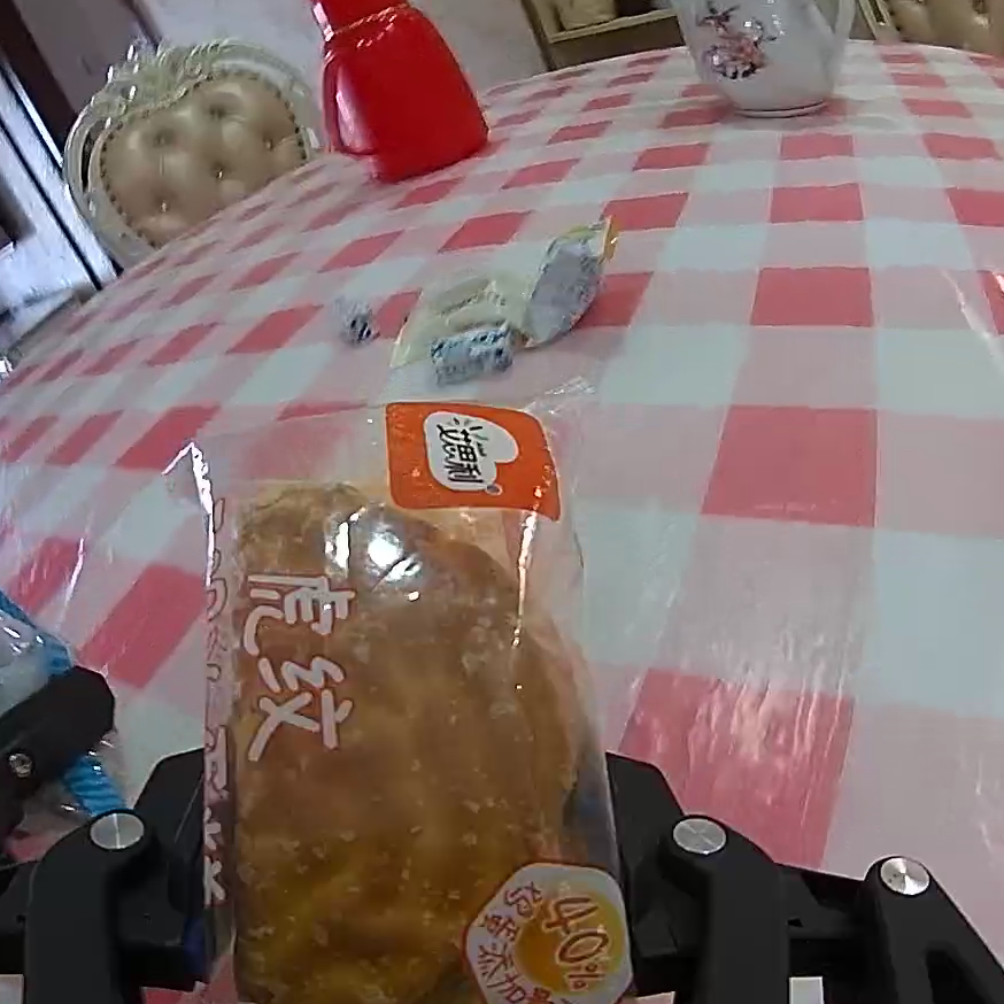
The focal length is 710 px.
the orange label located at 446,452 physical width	2.6 cm.
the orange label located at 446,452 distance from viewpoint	10.7 cm.
